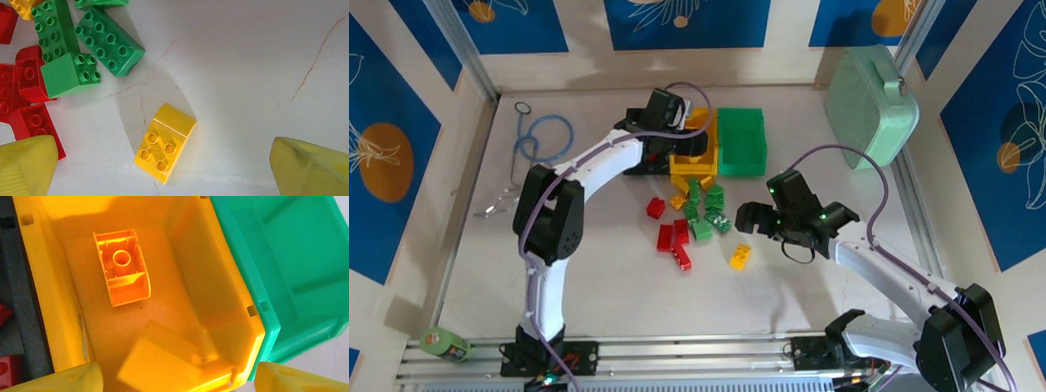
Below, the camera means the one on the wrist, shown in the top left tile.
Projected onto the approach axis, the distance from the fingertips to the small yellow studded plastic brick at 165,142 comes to 6.6 centimetres.
